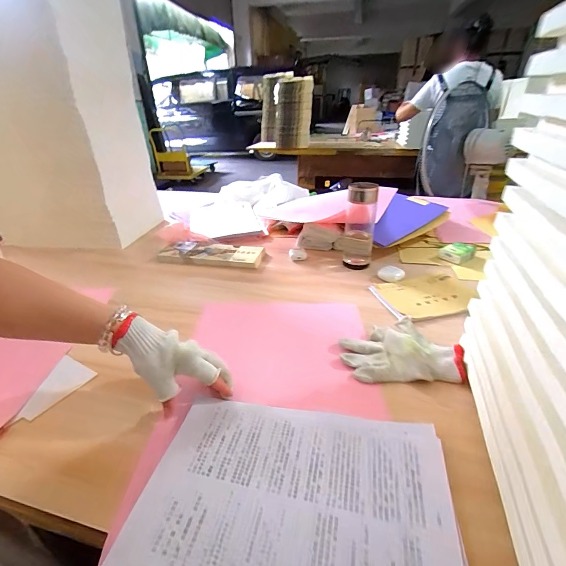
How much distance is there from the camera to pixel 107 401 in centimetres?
44.7

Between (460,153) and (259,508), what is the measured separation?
4.801ft

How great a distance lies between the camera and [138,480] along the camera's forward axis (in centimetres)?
35.5

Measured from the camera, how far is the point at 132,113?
3.507 feet

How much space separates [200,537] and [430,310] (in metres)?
0.508

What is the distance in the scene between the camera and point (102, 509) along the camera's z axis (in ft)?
1.076

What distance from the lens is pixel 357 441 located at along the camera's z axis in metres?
0.372

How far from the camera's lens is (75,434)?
0.406 m

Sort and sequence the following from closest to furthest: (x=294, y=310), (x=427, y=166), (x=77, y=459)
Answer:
(x=77, y=459), (x=294, y=310), (x=427, y=166)

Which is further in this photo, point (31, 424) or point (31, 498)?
point (31, 424)

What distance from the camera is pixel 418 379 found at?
45.5 centimetres

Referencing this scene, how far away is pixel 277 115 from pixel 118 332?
2.635 metres

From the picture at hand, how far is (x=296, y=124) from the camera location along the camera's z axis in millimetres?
2479

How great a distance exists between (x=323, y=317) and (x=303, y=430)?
0.818ft

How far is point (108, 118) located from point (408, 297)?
1066 mm

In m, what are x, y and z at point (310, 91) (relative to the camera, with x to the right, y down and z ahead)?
(0.213, -1.497, 2.535)

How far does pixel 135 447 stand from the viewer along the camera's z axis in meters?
0.387

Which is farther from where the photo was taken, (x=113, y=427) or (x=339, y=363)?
(x=339, y=363)

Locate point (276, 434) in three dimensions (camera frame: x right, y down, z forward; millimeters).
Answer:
(-8, 180, 384)

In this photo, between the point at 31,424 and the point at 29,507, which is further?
the point at 31,424

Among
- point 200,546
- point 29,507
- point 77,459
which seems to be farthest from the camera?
point 77,459

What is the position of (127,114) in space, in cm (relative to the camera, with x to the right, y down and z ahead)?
(-51.1, -55.3, 105.9)

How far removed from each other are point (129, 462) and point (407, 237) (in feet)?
2.501
